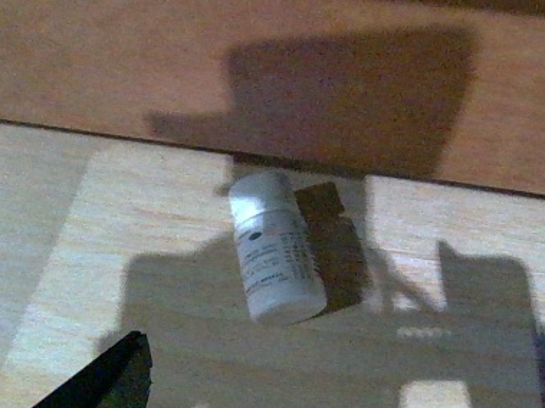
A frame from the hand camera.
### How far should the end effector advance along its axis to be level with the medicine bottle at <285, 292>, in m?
0.092 m

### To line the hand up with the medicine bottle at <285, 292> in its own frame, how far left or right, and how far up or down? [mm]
left 25 mm / down 55 mm

